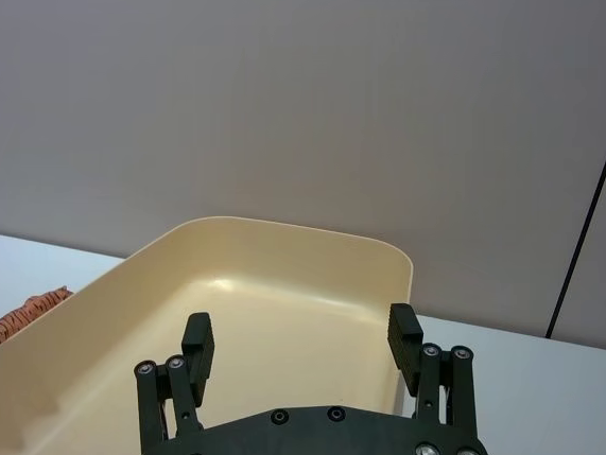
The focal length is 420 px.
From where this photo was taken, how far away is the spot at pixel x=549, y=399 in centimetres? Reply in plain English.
In this image, the depth of the spot at pixel x=549, y=399 is roughly 34.1 cm.
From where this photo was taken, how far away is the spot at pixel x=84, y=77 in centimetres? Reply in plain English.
In this image, the depth of the spot at pixel x=84, y=77 is roughly 43.4 cm.
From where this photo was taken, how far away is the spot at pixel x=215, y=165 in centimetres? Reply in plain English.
In this image, the depth of the spot at pixel x=215, y=165 is roughly 43.8 cm.
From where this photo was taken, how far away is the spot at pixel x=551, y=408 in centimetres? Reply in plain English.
In this image, the depth of the spot at pixel x=551, y=408 is roughly 33.3 cm.
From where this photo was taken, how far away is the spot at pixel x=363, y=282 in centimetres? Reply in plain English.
In this image, the depth of the spot at pixel x=363, y=282 is roughly 42.7 cm.
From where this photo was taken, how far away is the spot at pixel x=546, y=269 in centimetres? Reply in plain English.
In this image, the depth of the spot at pixel x=546, y=269 is roughly 38.4 cm.
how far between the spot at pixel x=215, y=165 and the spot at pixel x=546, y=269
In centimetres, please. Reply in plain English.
The distance from the spot at pixel x=215, y=165 to the spot at pixel x=546, y=269 is 33.3 cm.
